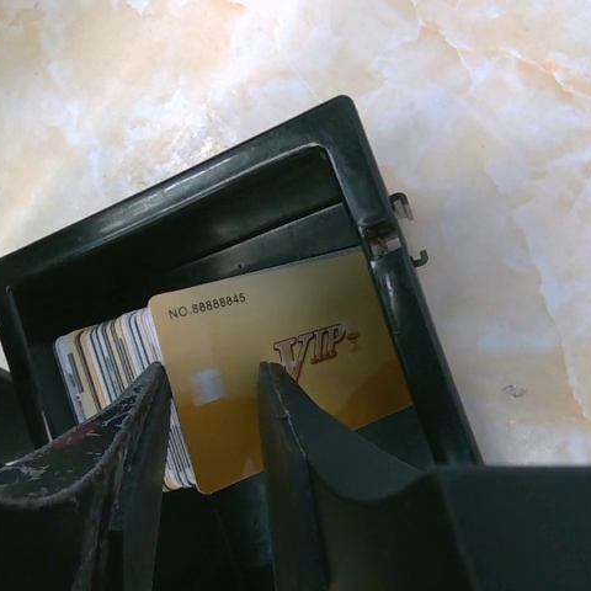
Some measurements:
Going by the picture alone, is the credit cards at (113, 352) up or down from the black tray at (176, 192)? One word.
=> Down
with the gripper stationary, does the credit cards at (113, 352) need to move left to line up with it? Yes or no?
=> No
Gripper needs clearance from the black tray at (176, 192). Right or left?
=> Right
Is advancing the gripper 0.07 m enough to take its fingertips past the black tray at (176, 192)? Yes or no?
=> Yes
